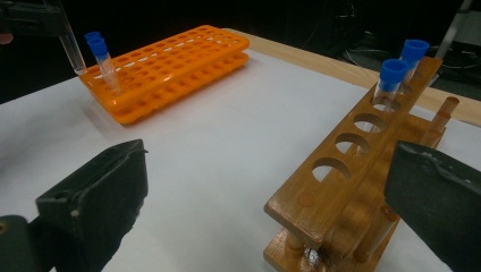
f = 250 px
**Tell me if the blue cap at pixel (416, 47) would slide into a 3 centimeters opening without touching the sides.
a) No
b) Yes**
b

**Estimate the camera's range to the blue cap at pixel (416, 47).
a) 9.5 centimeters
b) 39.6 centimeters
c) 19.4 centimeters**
c

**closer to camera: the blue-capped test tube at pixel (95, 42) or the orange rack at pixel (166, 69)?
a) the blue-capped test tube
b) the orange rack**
a

